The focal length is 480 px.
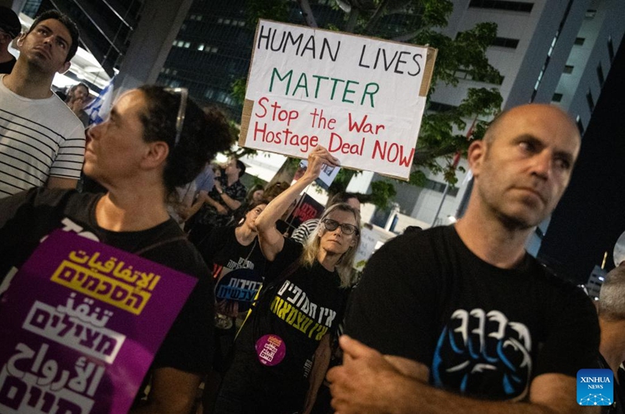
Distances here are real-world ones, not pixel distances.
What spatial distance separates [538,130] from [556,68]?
51.6 metres

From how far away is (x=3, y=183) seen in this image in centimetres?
249

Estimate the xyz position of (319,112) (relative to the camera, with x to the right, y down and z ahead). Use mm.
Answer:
(50, -714, 3609)

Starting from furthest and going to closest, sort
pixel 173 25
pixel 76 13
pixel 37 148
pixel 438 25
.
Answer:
pixel 76 13 > pixel 438 25 > pixel 173 25 > pixel 37 148

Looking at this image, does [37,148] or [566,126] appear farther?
[37,148]

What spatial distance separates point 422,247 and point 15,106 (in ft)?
7.55

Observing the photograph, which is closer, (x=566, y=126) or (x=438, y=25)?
(x=566, y=126)

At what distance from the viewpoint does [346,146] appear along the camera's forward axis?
360 cm

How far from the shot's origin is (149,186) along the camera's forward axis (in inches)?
69.3

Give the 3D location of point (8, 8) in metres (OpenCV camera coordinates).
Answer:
(-2.48, -1.62, 3.89)

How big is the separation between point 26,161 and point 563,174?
2552 millimetres

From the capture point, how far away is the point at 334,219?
3715mm

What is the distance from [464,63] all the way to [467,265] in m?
11.9

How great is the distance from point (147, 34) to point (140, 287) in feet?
28.5

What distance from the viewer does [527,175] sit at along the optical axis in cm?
156

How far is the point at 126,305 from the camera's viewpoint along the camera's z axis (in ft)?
4.92

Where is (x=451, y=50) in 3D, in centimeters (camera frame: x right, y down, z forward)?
(340, -382, 1159)

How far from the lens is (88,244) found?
5.16ft

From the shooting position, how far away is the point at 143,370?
1457 millimetres

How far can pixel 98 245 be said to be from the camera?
1571mm

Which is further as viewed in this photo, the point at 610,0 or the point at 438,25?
the point at 610,0

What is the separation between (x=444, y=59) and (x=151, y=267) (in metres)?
11.3

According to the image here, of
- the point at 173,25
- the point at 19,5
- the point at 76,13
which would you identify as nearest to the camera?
the point at 19,5
